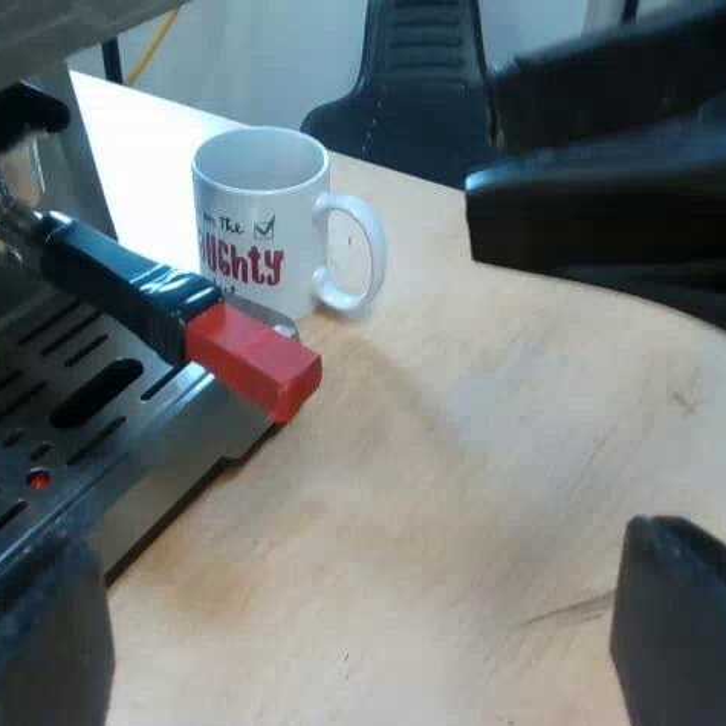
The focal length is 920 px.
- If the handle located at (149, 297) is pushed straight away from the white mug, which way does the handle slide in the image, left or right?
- left
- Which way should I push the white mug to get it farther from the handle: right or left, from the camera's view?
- right
